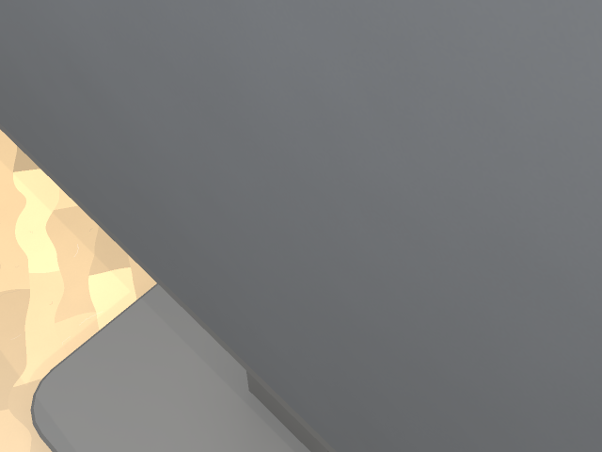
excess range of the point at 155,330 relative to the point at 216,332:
9.0 centimeters
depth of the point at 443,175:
13.9 centimeters
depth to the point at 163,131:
23.1 centimeters
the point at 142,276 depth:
45.8 centimeters
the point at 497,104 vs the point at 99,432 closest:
The point at 497,104
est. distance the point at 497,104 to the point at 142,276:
36.4 centimeters
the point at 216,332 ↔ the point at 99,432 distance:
10.7 centimeters
